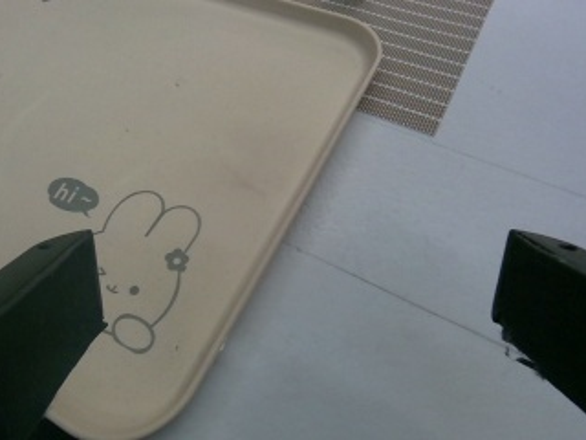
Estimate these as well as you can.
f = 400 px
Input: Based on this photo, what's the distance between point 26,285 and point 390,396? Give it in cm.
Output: 14.4 centimeters.
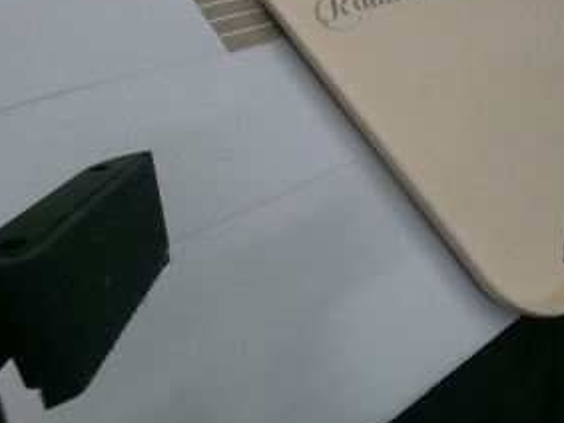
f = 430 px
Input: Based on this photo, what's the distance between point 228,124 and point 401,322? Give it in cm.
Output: 12.5 centimeters.
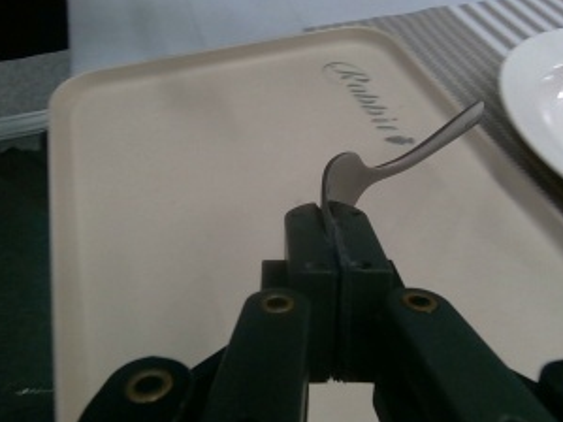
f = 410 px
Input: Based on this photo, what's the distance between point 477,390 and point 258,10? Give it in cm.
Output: 39.2 centimeters.
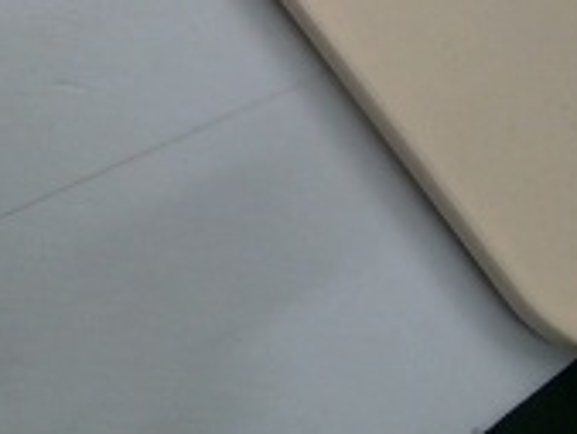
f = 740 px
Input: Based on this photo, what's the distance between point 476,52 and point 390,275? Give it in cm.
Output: 8.5 centimeters.
